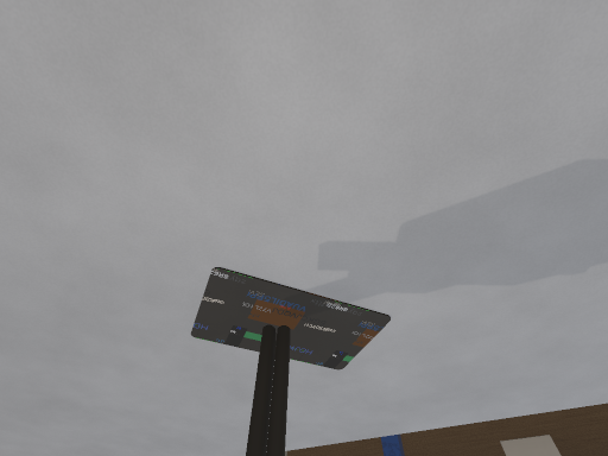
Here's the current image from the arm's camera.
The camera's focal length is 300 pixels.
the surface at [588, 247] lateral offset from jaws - right by 4.8 inches
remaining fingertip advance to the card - 0.4 inches
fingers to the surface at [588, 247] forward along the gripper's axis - 0.5 inches
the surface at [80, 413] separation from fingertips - 7.4 inches
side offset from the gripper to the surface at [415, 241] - right by 2.1 inches
